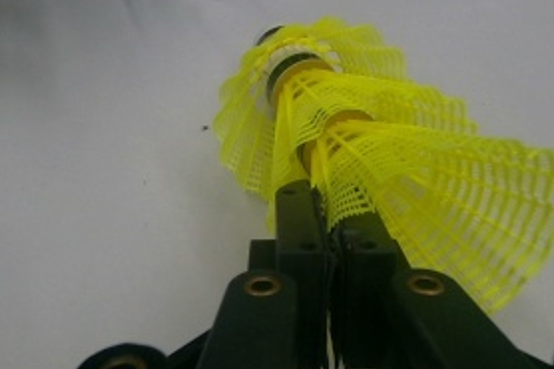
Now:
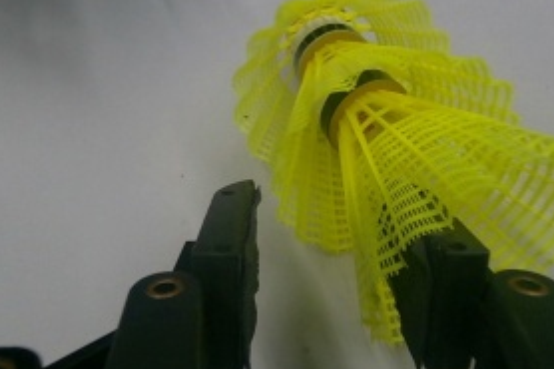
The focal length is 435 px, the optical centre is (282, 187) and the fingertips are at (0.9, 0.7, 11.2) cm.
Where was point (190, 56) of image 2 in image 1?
[155, 70]
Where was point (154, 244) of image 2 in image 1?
[120, 247]
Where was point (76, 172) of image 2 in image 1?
[44, 179]
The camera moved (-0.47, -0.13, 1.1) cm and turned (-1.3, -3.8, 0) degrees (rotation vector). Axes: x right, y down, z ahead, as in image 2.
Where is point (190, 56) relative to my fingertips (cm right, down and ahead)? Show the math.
In image 1: (155, 70)
Lens distortion: small
Without the rotation = (155, 70) rotated by (1.3, 3.8, 0) degrees = (185, 61)
Shift in x = 185 - 190 = -5 px, too small to triangulate
Depth by eye ≈ 19.1 cm
Right of the camera = (x - centre x) * depth / focal length = (190 - 282) * 19.1 / 435 = -4.0 cm
Down from the camera = (y - centre y) * depth / focal length = (56 - 187) * 19.1 / 435 = -5.8 cm
Offset = (right, down, depth) - fingertips = (-4.0, -5.8, 19.1) - (0.9, 0.7, 11.2) = (-4.9, -6.5, 7.9) cm
Between the fingers? no
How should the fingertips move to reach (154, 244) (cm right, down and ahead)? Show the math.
In image 1: (120, 247)
Lens distortion: small
Without the rotation = (120, 247) rotated by (1.3, 3.8, 0) degrees = (153, 236)
Shift in y = 236 - 244 = -8 px, too small to triangulate
Depth by eye ≈ 13.6 cm
Right of the camera = (x - centre x) * depth / focal length = (154 - 282) * 13.6 / 435 = -4.0 cm
Down from the camera = (y - centre y) * depth / focal length = (244 - 187) * 13.6 / 435 = 1.8 cm
Offset = (right, down, depth) - fingertips = (-4.0, 1.8, 13.6) - (0.9, 0.7, 11.2) = (-4.9, 1.1, 2.4) cm
Between the fingers? no
